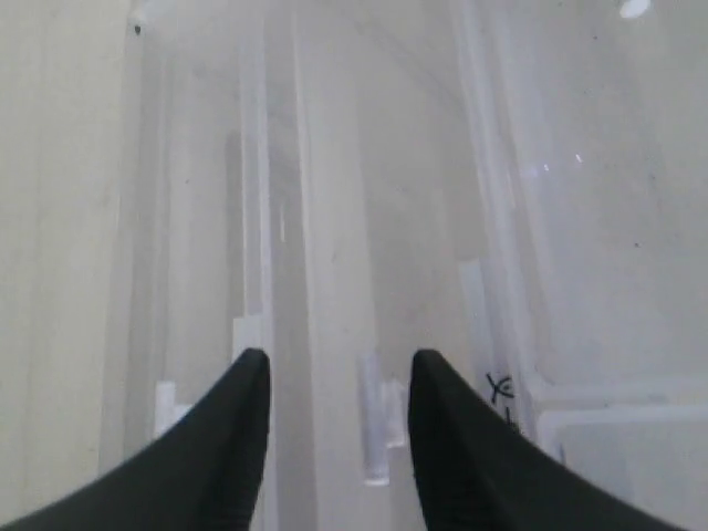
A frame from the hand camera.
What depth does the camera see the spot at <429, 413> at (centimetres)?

10.0 centimetres.

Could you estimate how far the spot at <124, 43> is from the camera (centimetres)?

21.6 centimetres.

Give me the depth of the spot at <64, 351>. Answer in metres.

0.168 metres.

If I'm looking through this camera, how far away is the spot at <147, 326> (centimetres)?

19.2 centimetres.

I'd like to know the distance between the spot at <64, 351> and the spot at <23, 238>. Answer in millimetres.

36 millimetres.

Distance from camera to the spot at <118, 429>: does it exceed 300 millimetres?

No.

